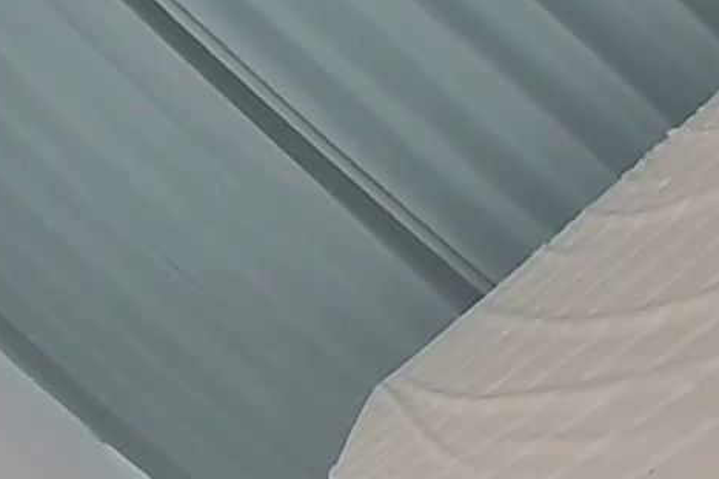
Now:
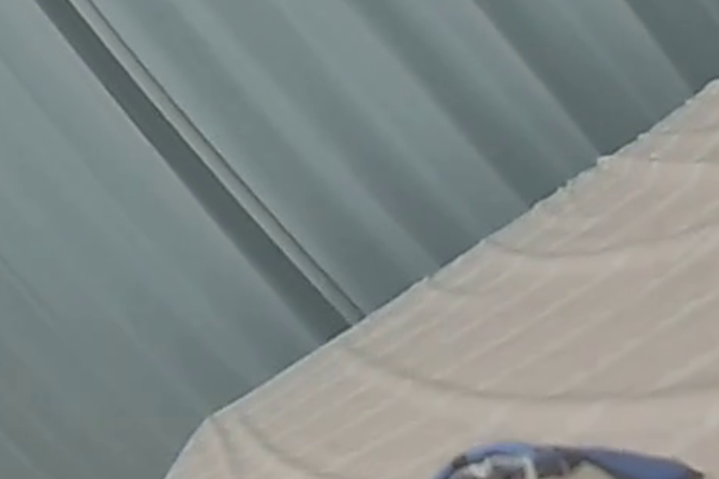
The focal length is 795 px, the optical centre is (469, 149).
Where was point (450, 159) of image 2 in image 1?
[548, 144]
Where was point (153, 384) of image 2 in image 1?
[322, 368]
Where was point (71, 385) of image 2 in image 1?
[251, 380]
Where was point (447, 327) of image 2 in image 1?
[562, 277]
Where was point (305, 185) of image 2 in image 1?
[434, 184]
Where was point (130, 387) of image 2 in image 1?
[303, 374]
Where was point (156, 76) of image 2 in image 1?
[299, 110]
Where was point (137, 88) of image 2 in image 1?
[284, 122]
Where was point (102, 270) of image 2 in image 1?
[270, 277]
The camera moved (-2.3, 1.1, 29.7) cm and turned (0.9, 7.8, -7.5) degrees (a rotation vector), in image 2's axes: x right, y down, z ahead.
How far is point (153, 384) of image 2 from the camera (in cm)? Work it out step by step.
Same point in image 1: (322, 368)
Lens distortion: too large to triangulate
Depth ≈ 175.7 cm
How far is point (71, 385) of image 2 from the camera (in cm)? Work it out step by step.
Same point in image 1: (251, 380)
Lens distortion: too large to triangulate
Depth ≈ 181.7 cm
